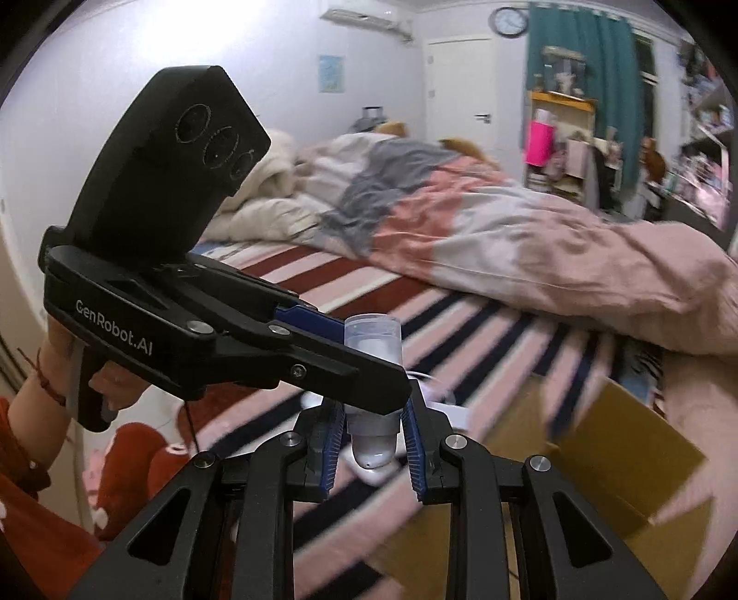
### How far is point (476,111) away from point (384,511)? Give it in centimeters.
Approx. 337.0 cm.

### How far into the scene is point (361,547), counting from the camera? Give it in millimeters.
Approx. 200 mm.

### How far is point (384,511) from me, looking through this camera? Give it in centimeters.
Approx. 23.1 cm.

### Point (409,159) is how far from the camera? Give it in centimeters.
Approx. 65.5 cm.

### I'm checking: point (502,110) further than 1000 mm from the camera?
Yep.

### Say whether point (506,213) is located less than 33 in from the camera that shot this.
Yep.

